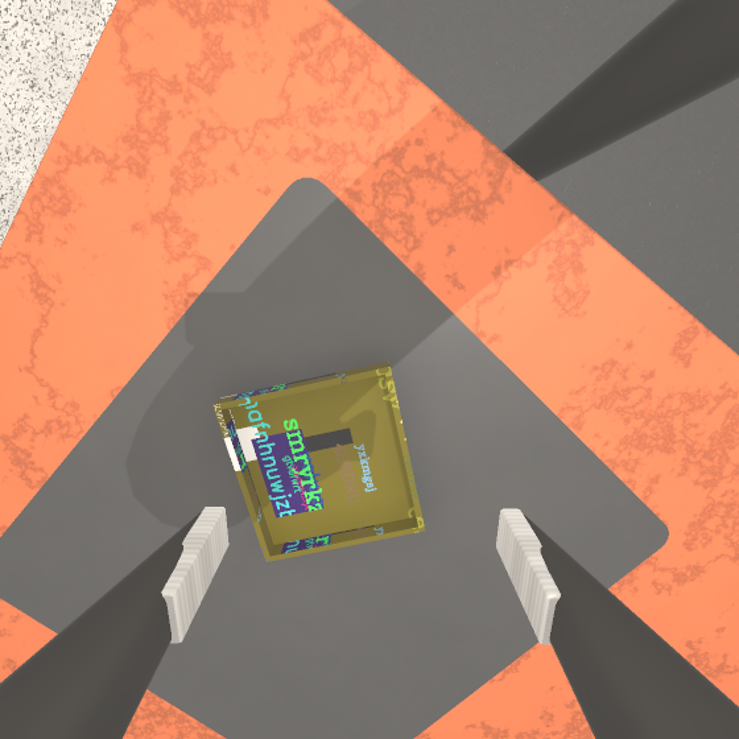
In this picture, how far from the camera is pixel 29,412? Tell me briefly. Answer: Approximately 26.8 centimeters.
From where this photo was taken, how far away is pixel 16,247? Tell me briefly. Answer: Roughly 24.1 centimeters.
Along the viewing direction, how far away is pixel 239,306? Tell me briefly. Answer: Maybe 25.2 centimeters.
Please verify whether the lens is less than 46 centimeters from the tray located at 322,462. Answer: Yes
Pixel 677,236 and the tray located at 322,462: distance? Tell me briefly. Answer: approx 108.6 centimeters
